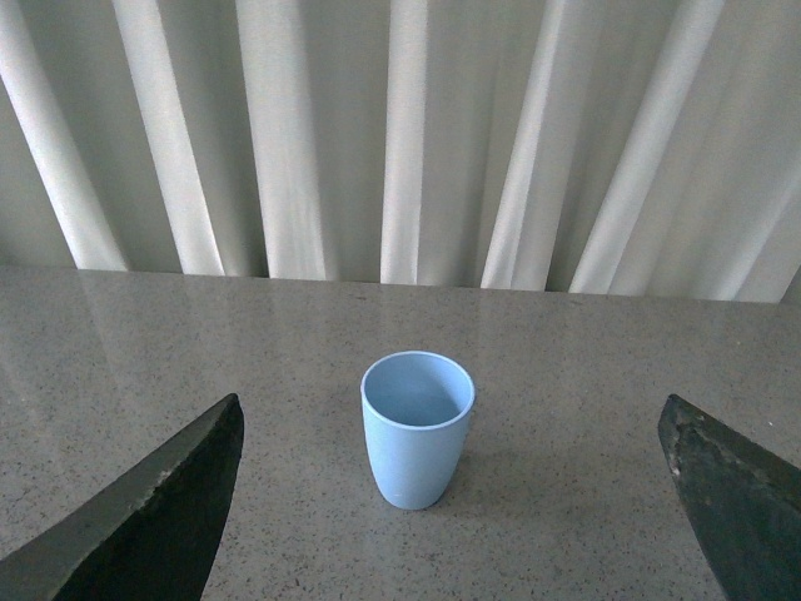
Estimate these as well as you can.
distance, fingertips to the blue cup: 293 mm.
